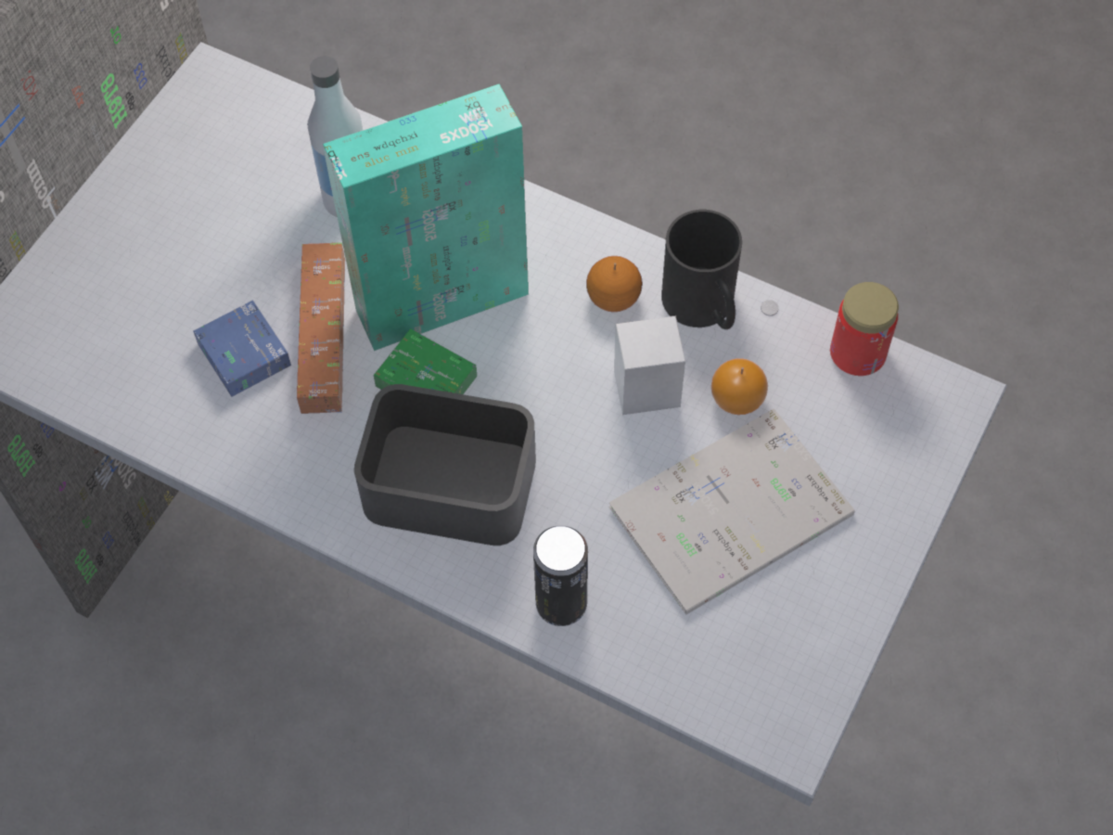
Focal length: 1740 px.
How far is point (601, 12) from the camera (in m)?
3.12
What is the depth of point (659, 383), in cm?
184.6
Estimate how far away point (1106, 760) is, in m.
2.43
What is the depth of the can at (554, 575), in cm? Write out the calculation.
Actual span ≈ 5.1 cm
Opposite edges: (534, 575), (587, 575)
Span in the image = 587 - 534 = 53 px
Distance = focal length * actual span / span in the image = 1740 * 5.1 / 53 = 167.4 cm
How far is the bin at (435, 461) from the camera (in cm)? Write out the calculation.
Actual span ≈ 18.0 cm
Opposite edges: (359, 448), (531, 479)
Span in the image = sqrt((531 - 359)^2 + (479 - 448)^2) = 175 px
Distance = focal length * actual span / span in the image = 1740 * 18.0 / 175 = 179.0 cm
